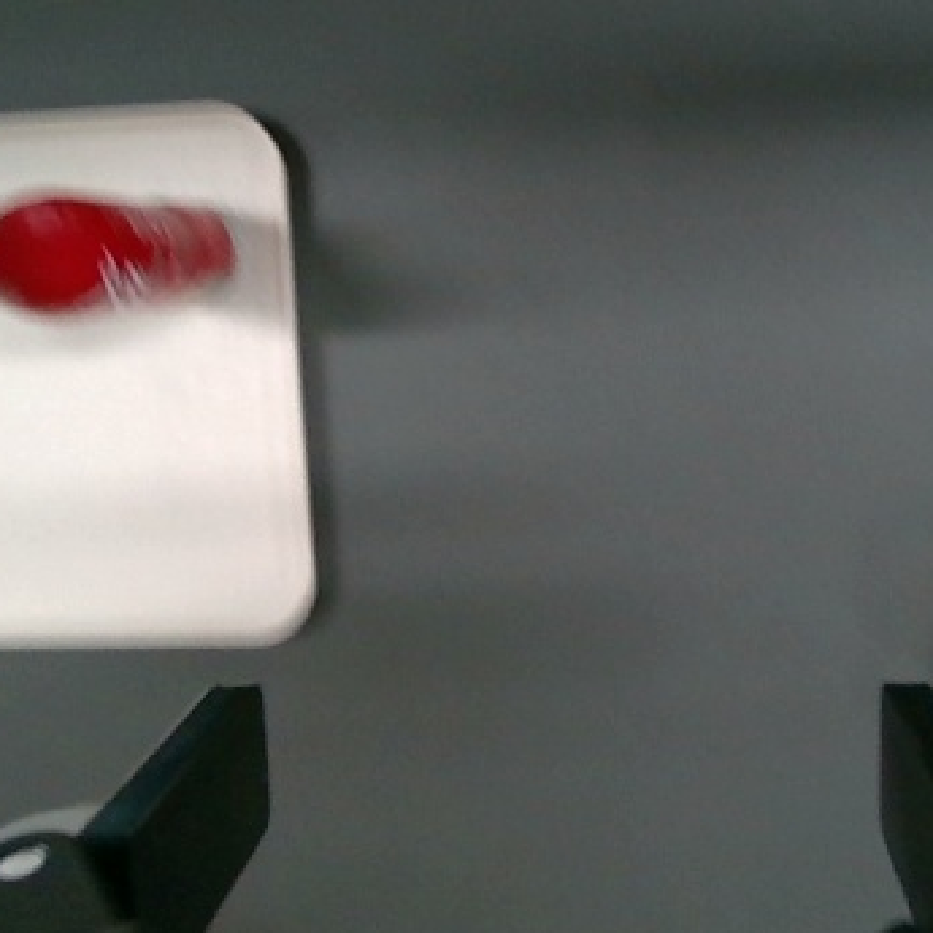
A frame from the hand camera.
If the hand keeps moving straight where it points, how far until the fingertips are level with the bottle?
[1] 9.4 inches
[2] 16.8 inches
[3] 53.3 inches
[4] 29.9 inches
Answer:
[1]
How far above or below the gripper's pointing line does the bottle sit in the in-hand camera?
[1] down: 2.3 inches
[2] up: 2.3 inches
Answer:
[2]
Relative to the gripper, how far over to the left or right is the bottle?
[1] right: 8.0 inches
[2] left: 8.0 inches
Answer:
[2]
